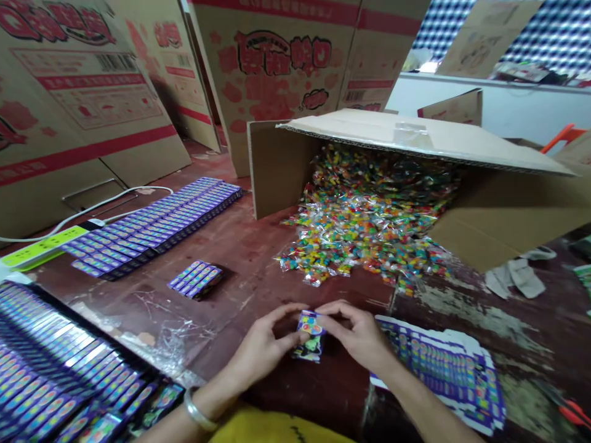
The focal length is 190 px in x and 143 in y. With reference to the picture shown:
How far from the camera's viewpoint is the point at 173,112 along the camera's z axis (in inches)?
40.15

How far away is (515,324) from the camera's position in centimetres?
40.5

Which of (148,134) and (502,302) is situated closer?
(502,302)

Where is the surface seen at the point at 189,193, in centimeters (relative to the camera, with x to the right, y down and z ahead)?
(-34.5, -12.4, 64.4)

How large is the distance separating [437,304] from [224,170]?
0.925 meters

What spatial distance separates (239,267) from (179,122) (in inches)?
45.18

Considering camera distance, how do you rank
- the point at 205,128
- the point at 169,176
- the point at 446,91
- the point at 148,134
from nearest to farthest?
1. the point at 148,134
2. the point at 169,176
3. the point at 205,128
4. the point at 446,91

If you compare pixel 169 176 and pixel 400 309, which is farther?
pixel 169 176

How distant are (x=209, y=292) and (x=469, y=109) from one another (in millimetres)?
2650

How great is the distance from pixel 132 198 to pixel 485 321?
1092mm

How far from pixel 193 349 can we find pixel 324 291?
0.278 meters

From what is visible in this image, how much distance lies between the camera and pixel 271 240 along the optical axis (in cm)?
56.2

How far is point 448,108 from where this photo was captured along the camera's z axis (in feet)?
6.078

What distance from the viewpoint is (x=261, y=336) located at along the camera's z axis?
0.281 metres

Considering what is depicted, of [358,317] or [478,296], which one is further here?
[478,296]

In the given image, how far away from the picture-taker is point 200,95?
75.5cm

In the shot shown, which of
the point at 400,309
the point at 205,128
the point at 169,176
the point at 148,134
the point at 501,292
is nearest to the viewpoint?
the point at 400,309

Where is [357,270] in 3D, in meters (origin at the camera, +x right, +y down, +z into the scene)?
(0.157, 0.163, 0.483)

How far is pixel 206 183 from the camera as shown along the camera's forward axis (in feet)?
2.275

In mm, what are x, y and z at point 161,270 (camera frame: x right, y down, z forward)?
(-316, 154, 470)

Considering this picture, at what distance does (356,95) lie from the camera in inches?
28.87

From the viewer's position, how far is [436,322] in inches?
15.81

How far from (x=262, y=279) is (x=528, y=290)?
0.657 metres
